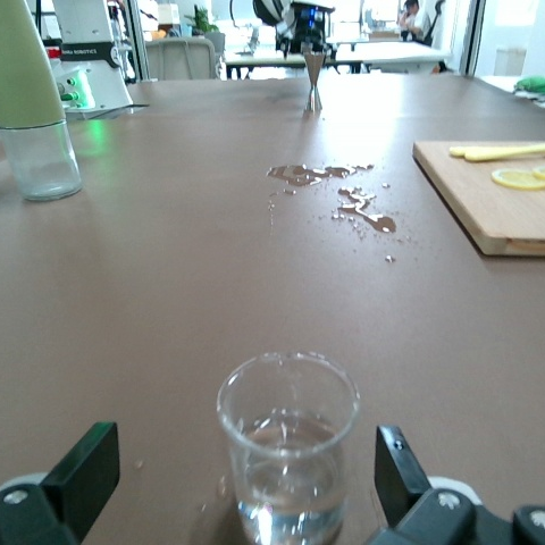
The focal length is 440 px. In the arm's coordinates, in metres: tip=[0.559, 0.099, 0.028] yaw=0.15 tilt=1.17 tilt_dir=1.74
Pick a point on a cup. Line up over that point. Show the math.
Cup: at (288, 449)
Spot straight below the gripper: (257, 489)
Gap right in the picture ~ 0.013 m
Gap up in the picture ~ 0.021 m
Picture right, in the arm's axes = (cos(yaw), sin(yaw)) = (cos(0.15), sin(0.15)) = (0.989, 0.149)
Picture up, in the arm's axes = (-sin(yaw), cos(yaw)) = (-0.149, 0.989)
Move = gap right * picture right + gap up * picture up = 0.013 * (0.989, 0.149) + 0.021 * (-0.149, 0.989) = (0.010, 0.023) m
Target = tip + move = (0.559, 0.099) + (0.010, 0.023) = (0.569, 0.122) m
Length of the move = sqrt(0.010**2 + 0.023**2) = 0.025 m
Lined up already (within 0.02 m)? 0.025 >= 0.02, so no
